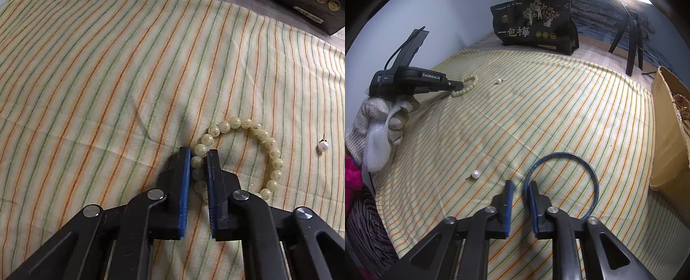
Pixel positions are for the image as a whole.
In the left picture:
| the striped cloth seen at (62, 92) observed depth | 12 cm. |
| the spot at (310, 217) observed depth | 6 cm. |
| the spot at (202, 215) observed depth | 11 cm. |
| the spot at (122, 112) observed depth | 12 cm. |
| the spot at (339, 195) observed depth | 12 cm. |
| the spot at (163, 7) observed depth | 15 cm. |
